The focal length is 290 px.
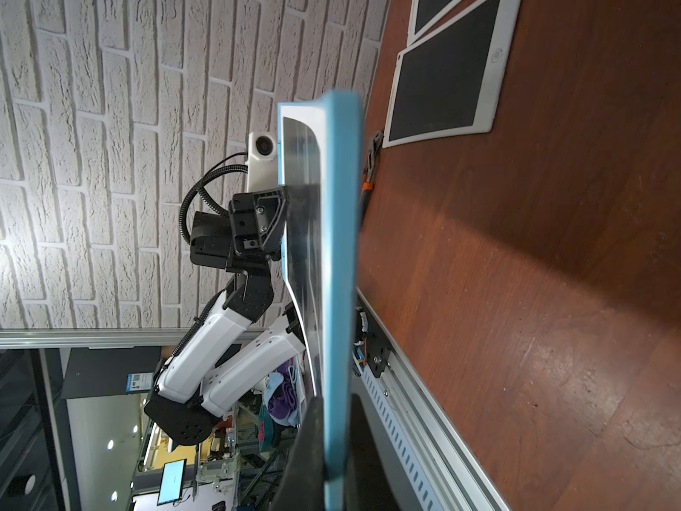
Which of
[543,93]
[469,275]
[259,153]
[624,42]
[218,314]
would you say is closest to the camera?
[624,42]

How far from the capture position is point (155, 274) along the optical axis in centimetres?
72.8

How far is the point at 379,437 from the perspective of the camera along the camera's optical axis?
0.493 m

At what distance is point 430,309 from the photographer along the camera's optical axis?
398mm

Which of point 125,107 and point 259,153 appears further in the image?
point 125,107

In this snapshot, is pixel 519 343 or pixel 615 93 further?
pixel 519 343

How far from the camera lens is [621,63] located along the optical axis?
0.214 m

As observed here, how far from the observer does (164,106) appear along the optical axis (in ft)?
1.948

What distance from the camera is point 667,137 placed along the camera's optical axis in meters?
0.189

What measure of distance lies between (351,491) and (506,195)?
0.310m

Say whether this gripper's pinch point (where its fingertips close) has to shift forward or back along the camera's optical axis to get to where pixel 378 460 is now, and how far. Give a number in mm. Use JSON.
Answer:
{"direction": "back", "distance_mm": 28}

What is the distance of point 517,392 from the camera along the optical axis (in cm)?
27.4

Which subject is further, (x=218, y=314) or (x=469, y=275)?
(x=218, y=314)

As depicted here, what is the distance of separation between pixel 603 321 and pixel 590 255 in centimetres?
4.7

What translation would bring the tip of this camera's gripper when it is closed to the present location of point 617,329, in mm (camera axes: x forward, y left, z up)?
(112, -200, -1)

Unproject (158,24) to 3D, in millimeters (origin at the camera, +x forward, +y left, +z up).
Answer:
(539, 348, 411)

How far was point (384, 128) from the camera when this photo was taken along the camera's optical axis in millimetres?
551

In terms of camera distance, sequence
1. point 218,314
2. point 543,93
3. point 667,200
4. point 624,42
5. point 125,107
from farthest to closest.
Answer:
point 125,107 → point 218,314 → point 543,93 → point 624,42 → point 667,200

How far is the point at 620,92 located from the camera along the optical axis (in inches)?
8.43

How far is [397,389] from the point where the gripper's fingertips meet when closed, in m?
0.399

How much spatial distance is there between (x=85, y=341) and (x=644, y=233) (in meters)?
1.033

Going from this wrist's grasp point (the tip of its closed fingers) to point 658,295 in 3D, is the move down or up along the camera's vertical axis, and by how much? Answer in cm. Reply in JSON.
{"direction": "up", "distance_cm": 2.5}

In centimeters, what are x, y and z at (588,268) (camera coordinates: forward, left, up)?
(22.7, -19.6, -0.9)

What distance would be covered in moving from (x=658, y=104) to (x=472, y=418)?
303 mm

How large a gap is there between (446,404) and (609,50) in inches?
14.09

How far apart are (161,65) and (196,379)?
563 mm

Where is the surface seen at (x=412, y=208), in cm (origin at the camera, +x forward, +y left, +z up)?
(44.9, -11.3, 7.0)
